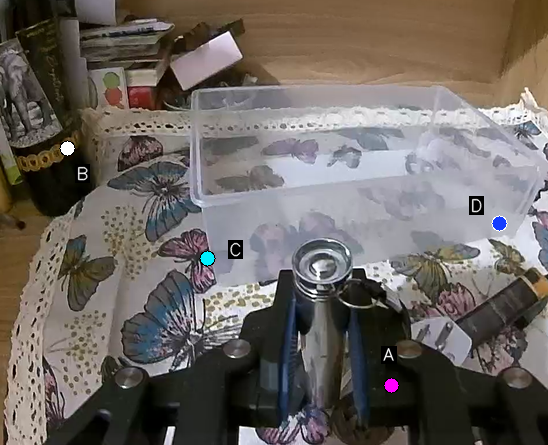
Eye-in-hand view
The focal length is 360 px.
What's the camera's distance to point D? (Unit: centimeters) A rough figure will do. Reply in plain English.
Maybe 25 cm.
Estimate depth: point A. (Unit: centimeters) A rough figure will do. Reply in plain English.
The camera is 7 cm from point A.
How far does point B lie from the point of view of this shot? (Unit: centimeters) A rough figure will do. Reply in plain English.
That's 26 cm.
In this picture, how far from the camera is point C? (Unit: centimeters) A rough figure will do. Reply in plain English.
It's about 24 cm away.
